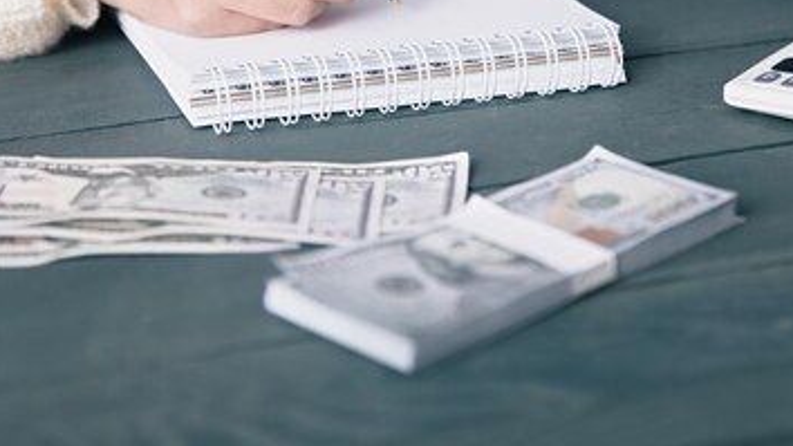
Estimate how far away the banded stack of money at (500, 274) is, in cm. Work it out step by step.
Opposite edges: (305, 331), (708, 187)
True size ≈ 18.1 cm
Apparent size = sqrt((708 - 305)^2 + (331 - 187)^2) = 428 px
Focal length ≈ 1590 px
Distance = focal length * true size / apparent size = 1590 * 18.1 / 428 = 67.2 cm
